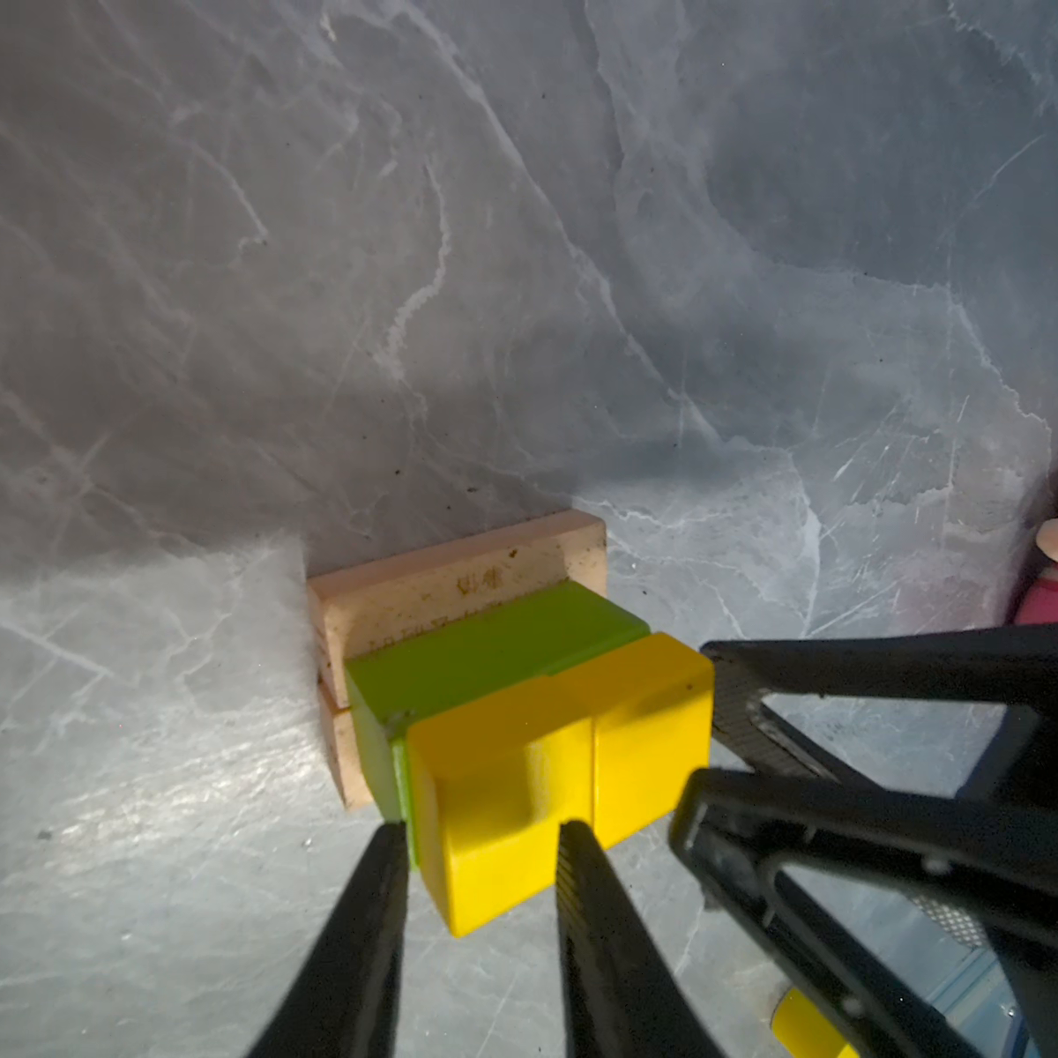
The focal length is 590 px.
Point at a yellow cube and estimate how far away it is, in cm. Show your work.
Position in the image: (502, 758)
Edges: (471, 701), (541, 890)
Apparent span = sqrt((541 - 471)^2 + (890 - 701)^2) = 202 px
True span ≈ 3.4 cm
Distance = focal length * true span / apparent span = 590 * 3.4 / 202 = 9.9 cm
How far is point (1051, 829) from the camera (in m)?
0.075
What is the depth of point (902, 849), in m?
0.082
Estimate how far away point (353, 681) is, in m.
0.122
